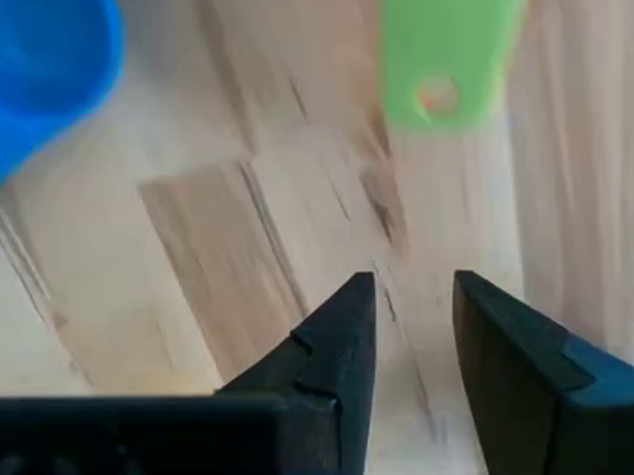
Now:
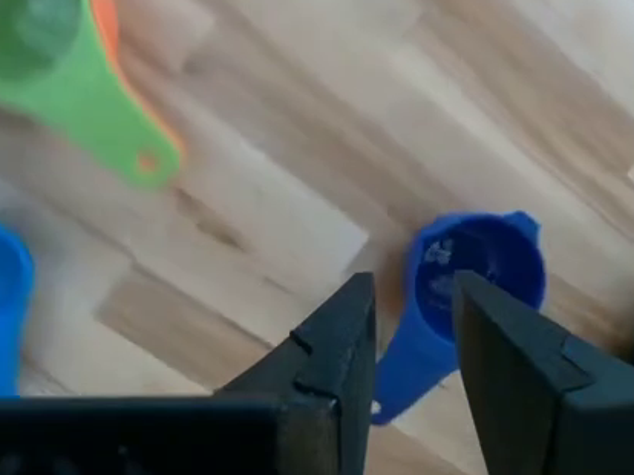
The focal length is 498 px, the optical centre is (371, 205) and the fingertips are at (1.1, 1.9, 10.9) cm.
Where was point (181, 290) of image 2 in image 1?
[278, 234]
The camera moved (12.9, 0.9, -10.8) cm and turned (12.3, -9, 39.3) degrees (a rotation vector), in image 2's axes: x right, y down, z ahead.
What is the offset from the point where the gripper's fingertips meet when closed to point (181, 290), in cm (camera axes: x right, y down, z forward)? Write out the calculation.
In image 1: (278, 234)
Lens distortion: small
With the camera's turn undone = (278, 234) rotated by (-12.3, 9, -39.3) degrees = (426, 364)
Shift in x = 426 - 181 = 245 px
Pixels from centre = 426 - 371 = 55 px
Depth = (focal length · move right - pixels from centre · move ahead) / shift = (498 · 12.9 - 55 · (-10.8)) / 245 = (6424.2 - (-594)) / 245 = 7018.2 / 245 = 28.6 cm
Right of the camera = (x - centre x) · depth / focal length = (181 - 371) · 28.6 / 498 = -10.9 cm
Down from the camera = (y - centre y) · depth / focal length = (290 - 205) · 28.6 / 498 = 4.9 cm
From the fingertips = (right, down, depth) - fingertips = (-10.9, 4.9, 28.6) - (1.1, 1.9, 10.9) = (-12.0, 3.0, 17.7) cm
Would the fingertips close on that exact spot? no
